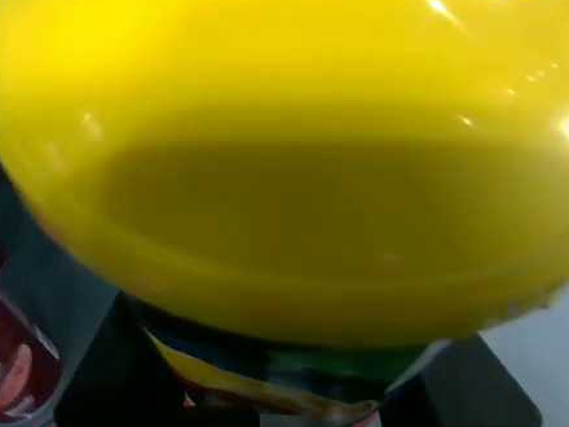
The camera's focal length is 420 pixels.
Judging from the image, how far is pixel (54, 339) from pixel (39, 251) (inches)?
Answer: approximately 4.1 in
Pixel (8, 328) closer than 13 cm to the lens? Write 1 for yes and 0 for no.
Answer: 0
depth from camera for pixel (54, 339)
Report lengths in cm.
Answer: approximately 31.5 cm
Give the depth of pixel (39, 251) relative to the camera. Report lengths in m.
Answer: approximately 0.379 m
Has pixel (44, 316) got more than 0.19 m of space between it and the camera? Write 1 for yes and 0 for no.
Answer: 1
